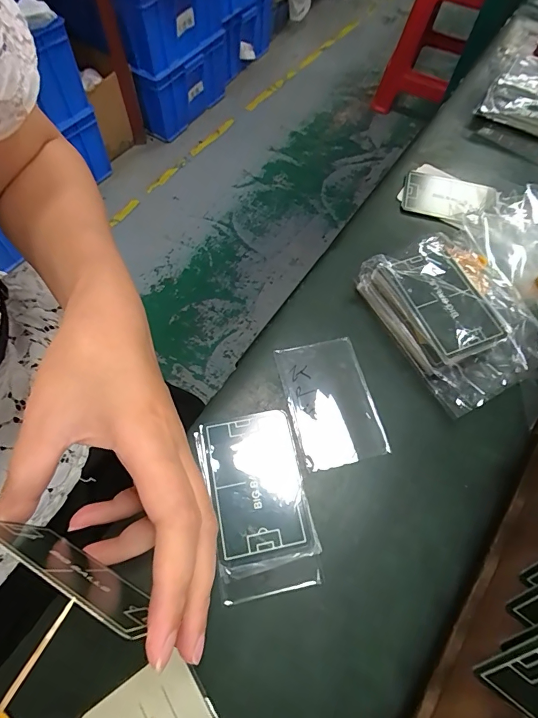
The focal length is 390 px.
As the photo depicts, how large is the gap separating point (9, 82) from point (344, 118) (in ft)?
5.696

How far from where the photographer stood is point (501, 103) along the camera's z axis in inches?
15.63

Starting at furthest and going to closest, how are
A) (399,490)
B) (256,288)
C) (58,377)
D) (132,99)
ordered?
(132,99)
(256,288)
(399,490)
(58,377)

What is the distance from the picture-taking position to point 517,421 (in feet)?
0.883

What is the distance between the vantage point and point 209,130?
1.540 metres

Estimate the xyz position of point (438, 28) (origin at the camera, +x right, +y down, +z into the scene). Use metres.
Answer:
(0.748, -1.455, 1.731)

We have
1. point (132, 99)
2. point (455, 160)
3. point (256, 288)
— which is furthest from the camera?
point (132, 99)

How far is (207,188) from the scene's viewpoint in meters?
1.429

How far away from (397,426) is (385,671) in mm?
133

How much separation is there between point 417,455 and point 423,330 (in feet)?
0.281

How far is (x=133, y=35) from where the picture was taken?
1.225 m

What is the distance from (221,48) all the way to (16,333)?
1.690 meters

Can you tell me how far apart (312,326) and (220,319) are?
0.897 meters

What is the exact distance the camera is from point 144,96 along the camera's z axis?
1.362 meters

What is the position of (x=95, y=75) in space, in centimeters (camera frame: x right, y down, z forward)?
(-58.1, -95.0, 131.6)

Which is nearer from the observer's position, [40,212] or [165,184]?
[40,212]

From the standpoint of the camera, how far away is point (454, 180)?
369 millimetres

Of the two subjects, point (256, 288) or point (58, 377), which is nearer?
point (58, 377)

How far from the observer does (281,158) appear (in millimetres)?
1525

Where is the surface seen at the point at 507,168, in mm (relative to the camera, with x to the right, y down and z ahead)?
(236, -189, 389)

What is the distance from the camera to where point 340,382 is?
0.276m

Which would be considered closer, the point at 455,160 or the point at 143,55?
the point at 455,160

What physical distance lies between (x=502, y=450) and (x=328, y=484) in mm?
118
